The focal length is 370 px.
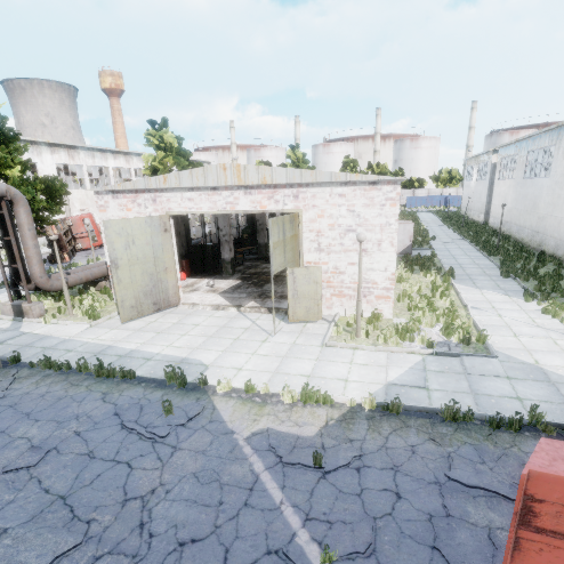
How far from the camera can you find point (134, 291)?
14.4 meters

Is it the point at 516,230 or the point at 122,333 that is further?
the point at 516,230

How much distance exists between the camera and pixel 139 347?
12006mm

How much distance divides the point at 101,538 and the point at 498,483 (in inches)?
251

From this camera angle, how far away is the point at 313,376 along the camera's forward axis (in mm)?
9684

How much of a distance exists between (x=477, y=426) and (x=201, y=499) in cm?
558

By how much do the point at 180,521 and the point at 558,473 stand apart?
5291 millimetres

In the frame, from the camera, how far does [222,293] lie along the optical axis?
17648 millimetres

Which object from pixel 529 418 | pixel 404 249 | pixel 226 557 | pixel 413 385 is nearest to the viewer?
pixel 226 557

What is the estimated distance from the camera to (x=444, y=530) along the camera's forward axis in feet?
16.5

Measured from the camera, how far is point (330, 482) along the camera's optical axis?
6.04 metres

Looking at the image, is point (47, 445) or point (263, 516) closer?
point (263, 516)

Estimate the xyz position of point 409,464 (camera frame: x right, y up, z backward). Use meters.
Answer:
(2.32, -3.33, -6.38)

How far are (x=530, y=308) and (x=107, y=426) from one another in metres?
15.1

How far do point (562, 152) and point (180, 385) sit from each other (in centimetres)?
2670

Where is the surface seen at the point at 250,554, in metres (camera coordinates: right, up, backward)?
(-0.44, -3.81, -4.83)

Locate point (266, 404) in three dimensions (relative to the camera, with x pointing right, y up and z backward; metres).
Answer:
(-0.36, -2.92, -8.44)

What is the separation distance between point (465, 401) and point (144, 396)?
7.75 metres

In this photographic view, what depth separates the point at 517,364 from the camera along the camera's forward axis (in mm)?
9845

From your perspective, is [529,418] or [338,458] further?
[529,418]

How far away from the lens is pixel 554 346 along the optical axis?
428 inches

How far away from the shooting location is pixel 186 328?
1360 cm

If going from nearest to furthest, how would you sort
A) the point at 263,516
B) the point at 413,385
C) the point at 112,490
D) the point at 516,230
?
1. the point at 263,516
2. the point at 112,490
3. the point at 413,385
4. the point at 516,230
